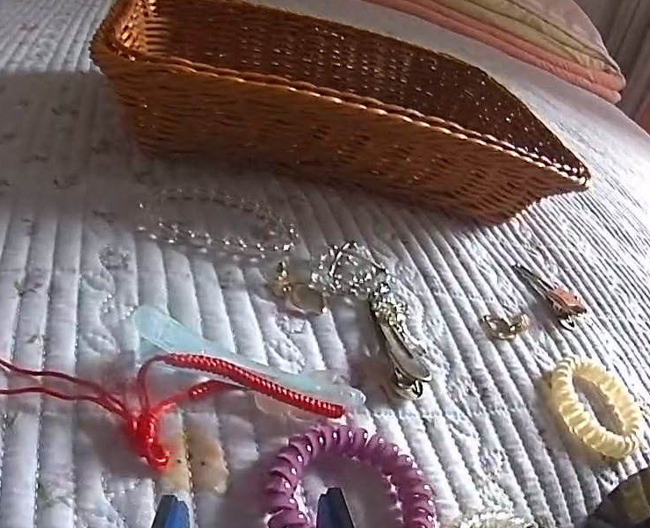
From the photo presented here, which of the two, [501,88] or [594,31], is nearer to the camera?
[501,88]

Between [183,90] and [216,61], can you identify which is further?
[216,61]

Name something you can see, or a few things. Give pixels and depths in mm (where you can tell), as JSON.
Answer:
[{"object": "purple coil band", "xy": [348, 489]}, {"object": "clear bead strand", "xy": [220, 224]}, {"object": "red knotted cord", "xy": [159, 400]}, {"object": "rectangular woven wicker basket", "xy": [326, 101], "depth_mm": 234}]

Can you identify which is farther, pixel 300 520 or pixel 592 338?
pixel 592 338

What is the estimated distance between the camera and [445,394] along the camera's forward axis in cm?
20.6

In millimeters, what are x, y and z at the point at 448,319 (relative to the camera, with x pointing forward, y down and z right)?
(242, 24, 56)

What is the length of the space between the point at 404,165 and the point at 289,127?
0.228 ft

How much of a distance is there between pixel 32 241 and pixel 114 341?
2.56 inches

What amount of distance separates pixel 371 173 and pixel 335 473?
179mm

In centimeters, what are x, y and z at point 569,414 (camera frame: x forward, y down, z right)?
(21.1, 5.9, 10.7)

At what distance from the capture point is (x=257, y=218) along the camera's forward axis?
9.97 inches

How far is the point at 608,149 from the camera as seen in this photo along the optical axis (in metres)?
0.783

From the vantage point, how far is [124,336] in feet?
0.565

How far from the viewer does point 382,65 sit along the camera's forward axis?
1.327 ft

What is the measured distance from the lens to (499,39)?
128.6 centimetres

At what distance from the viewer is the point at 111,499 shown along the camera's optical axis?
126mm

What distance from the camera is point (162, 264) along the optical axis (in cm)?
20.8

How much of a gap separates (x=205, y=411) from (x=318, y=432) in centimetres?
3.6
